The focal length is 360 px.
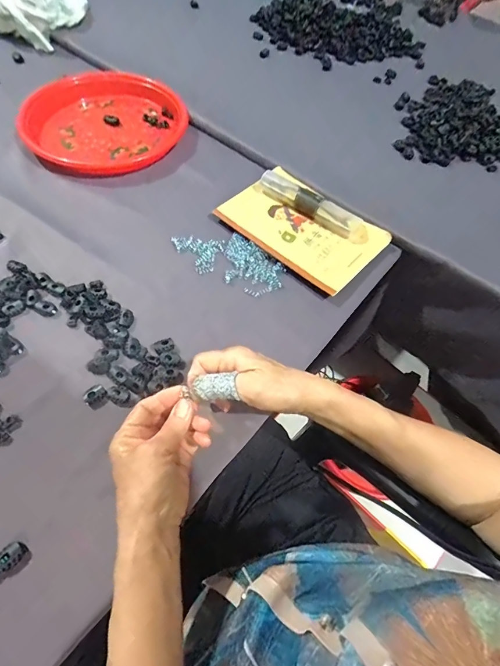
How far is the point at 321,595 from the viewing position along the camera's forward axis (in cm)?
28.4

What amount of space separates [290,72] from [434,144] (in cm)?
34.1

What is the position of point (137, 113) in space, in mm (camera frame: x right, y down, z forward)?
(-198, -387, 637)

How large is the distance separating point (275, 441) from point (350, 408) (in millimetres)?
160

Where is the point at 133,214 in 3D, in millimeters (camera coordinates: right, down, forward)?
(-165, -167, 511)

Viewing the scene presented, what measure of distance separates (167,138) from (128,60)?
442 mm

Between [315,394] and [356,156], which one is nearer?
[315,394]

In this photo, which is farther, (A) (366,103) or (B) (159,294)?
(A) (366,103)

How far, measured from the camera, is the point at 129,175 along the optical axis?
0.557 m

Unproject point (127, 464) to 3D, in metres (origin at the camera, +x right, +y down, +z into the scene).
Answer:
(-0.094, 0.101, 0.277)

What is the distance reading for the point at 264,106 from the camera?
29.91 inches

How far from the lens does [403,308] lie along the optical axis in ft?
1.979

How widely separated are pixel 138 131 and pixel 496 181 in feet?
1.982

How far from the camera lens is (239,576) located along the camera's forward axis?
0.327m

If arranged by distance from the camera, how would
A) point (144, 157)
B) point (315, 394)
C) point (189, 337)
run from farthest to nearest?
point (144, 157), point (189, 337), point (315, 394)

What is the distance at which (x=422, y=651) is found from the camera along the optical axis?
0.195m

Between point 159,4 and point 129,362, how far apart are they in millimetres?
1002

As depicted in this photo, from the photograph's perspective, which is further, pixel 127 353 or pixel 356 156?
pixel 356 156

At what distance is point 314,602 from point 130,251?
42.9 cm

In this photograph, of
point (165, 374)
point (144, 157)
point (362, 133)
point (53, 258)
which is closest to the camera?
point (165, 374)

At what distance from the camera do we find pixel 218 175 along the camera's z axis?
56.8cm

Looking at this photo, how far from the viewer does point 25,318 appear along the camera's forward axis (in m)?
0.413

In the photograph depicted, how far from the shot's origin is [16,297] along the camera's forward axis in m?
0.422
